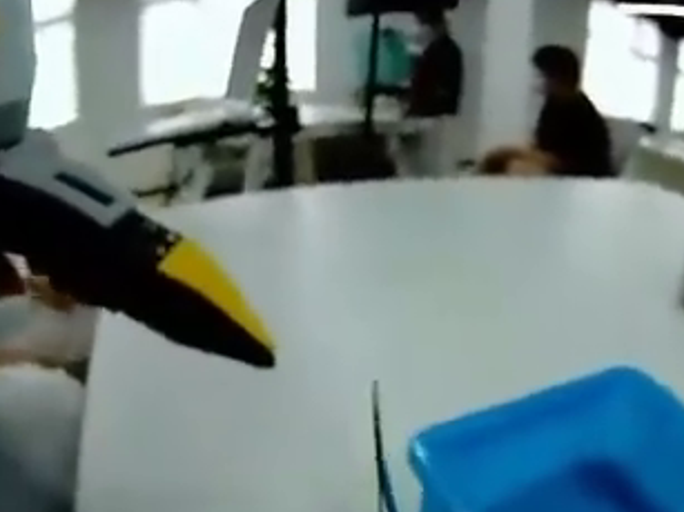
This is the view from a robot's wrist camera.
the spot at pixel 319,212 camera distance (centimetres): 60.9
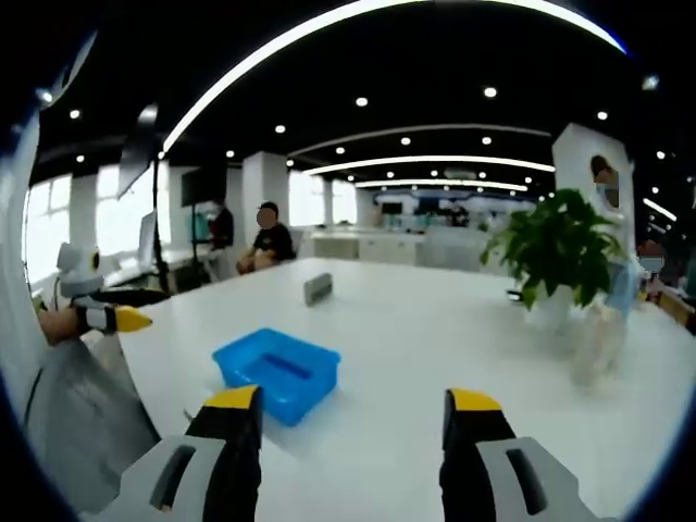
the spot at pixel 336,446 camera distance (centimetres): 21.1
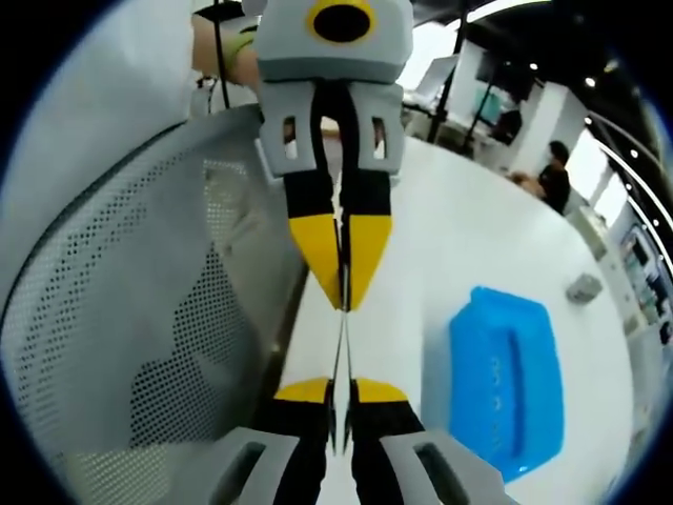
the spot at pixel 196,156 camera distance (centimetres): 12.5
